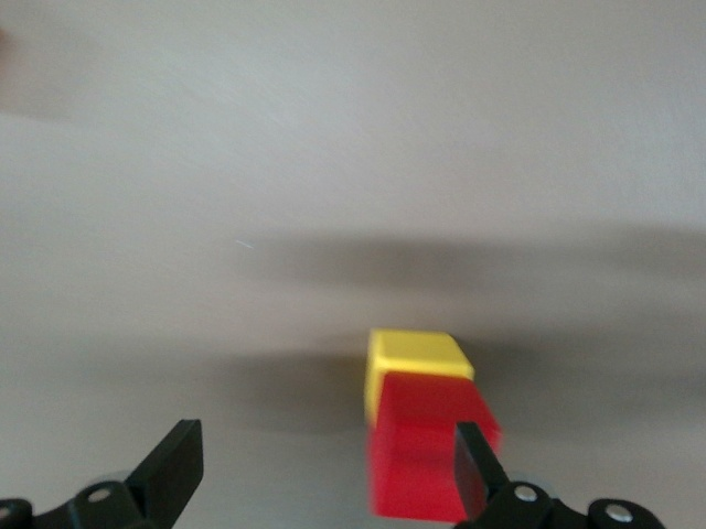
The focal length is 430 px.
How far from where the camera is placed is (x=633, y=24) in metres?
0.240

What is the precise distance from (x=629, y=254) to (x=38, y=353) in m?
0.381

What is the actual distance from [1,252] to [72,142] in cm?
8.3

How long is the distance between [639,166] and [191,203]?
27.0cm

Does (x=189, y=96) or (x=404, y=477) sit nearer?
(x=404, y=477)

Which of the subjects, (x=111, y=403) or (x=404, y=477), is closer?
(x=404, y=477)

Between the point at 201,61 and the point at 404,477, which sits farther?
the point at 201,61

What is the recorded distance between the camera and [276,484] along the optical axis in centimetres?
29.4

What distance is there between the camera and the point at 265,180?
9.98 inches

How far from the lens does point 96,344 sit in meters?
0.272

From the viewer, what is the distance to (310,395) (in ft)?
0.923

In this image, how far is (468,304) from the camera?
0.888ft

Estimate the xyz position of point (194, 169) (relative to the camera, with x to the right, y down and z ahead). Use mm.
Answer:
(-95, -59, 251)

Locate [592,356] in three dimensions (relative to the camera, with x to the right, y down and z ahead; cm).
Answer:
(15.5, 5.7, 27.9)

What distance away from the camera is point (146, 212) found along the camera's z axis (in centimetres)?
25.6

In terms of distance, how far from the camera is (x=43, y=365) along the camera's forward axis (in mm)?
273

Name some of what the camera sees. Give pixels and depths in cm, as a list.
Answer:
- yellow block [415, 355]: 23.2 cm
- red block [425, 459]: 18.4 cm

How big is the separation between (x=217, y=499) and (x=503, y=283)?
0.801ft
